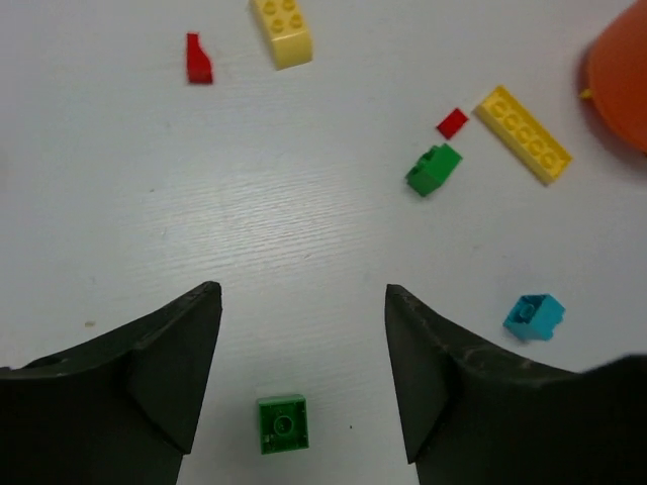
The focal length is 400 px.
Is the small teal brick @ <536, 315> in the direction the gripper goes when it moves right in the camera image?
yes

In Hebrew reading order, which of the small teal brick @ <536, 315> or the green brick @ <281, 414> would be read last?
the green brick

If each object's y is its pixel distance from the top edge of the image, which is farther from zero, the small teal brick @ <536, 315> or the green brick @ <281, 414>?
the green brick

